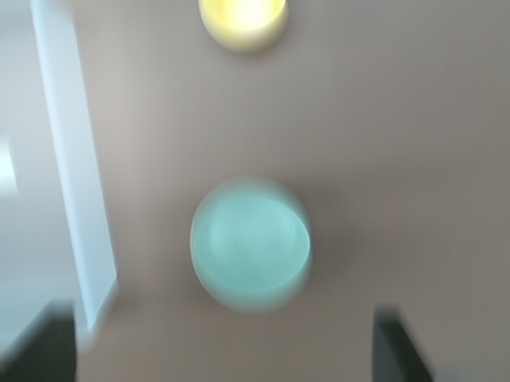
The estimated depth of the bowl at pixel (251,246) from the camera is 54.4 centimeters.
